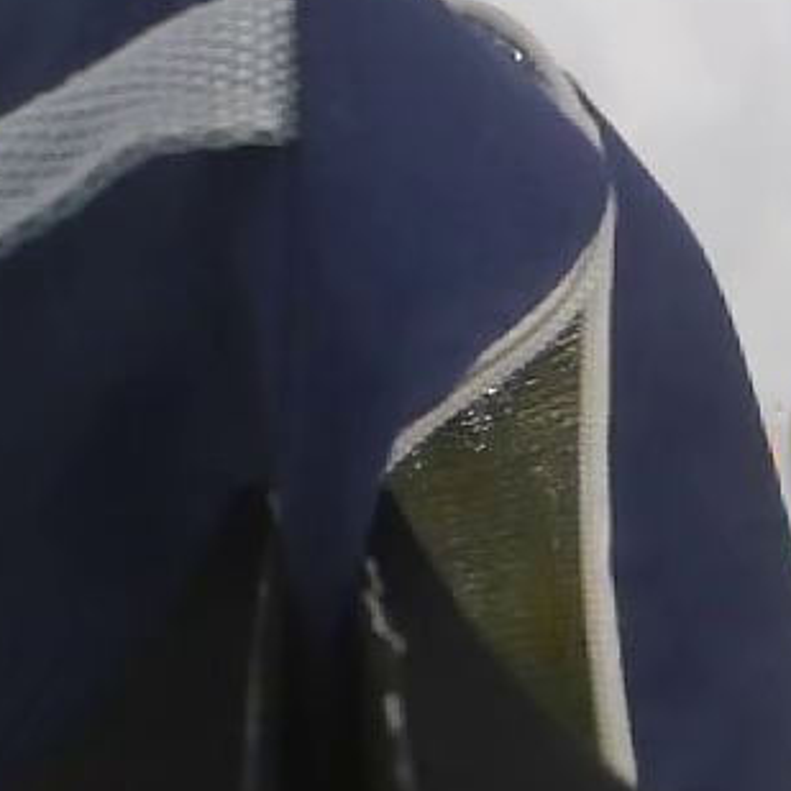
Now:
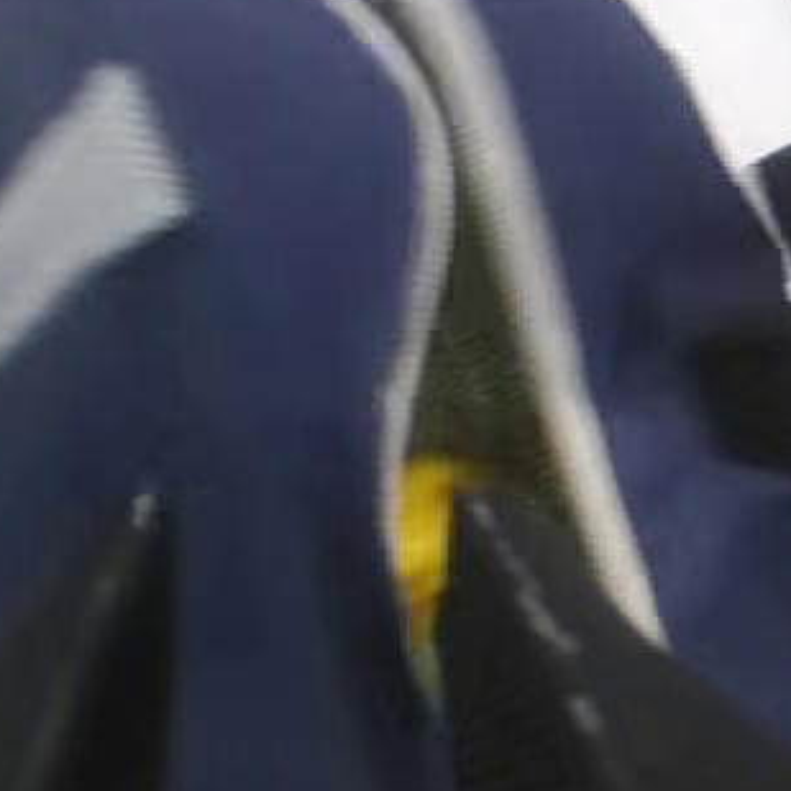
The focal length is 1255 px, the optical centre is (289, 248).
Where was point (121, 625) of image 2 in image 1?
on the gripper
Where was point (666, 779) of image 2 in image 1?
on the gripper
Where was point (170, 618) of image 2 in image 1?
on the gripper
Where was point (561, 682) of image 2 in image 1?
on the gripper
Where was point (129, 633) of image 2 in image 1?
on the gripper
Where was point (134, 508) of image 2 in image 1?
on the gripper
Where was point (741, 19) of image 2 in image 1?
out of view
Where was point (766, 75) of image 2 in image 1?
out of view
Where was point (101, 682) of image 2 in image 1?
on the gripper
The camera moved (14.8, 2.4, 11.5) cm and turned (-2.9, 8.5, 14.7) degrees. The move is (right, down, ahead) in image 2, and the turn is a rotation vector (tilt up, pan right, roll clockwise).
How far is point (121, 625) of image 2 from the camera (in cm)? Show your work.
In image 1: it moves with the camera, so can't triangulate
Estimated depth: about 9.1 cm
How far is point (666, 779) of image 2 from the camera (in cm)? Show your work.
In image 1: it moves with the camera, so can't triangulate
Estimated depth: about 7.2 cm
